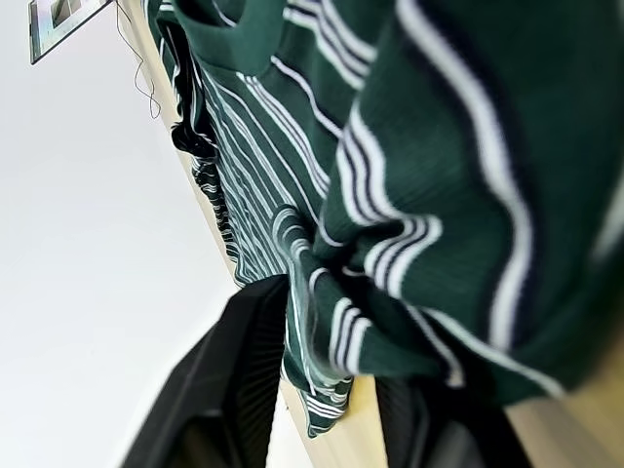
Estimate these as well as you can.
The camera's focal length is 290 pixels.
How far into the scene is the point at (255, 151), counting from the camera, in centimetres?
About 14.7 cm.
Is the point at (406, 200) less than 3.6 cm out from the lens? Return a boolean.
False
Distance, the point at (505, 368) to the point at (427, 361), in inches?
About 0.6 in.
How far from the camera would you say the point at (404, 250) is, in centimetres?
About 6.6 cm.
